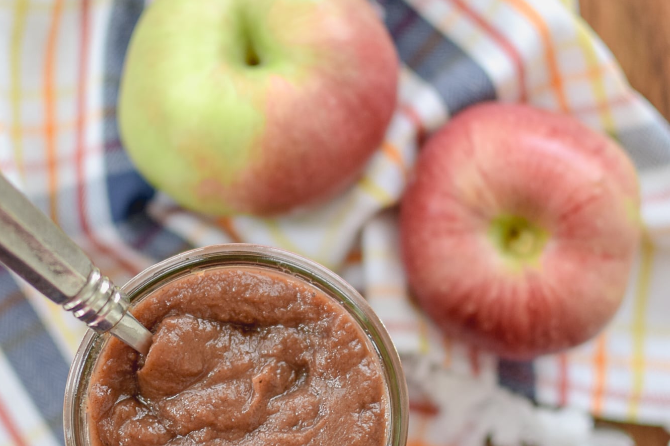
Prompt: distance from camera to the apple butter in jar at (238, 417)? Use a full sentence.
Response: In this image, the depth of the apple butter in jar at (238, 417) is roughly 29.8 cm.

Prompt: Tell me how far into the scene the green and red apple at (256, 87) sits, measured from the camera. Use a full sentence.
Response: The distance from the camera to the green and red apple at (256, 87) comes out to 33.9 cm.

Prompt: Give the depth of the spot at (173, 68) relative to the camera. Use a full sentence.
Response: Measured from the camera, the spot at (173, 68) is 34.2 cm away.

Prompt: What's the distance to the spot at (452, 34) from the camera position? Use a full sentence.
Response: Measured from the camera, the spot at (452, 34) is 38.6 cm away.

